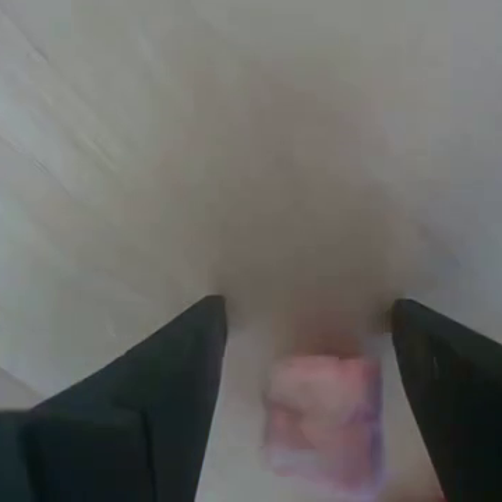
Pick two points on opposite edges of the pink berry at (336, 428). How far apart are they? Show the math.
Real size ≈ 2.7 cm
Edges: (264, 428), (382, 428)
Size in pixels = 382 - 264 = 118 px
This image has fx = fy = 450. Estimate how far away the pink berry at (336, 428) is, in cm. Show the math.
Depth = focal length · real size / size in pixels = 450 · 2.7 / 118 = 10.3 cm
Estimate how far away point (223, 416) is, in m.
0.11
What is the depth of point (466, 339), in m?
0.08
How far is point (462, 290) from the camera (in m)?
0.10
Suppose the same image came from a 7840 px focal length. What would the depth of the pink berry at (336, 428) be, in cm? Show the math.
Depth = focal length · real size / size in pixels = 7840 · 2.7 / 118 = 179.4 cm
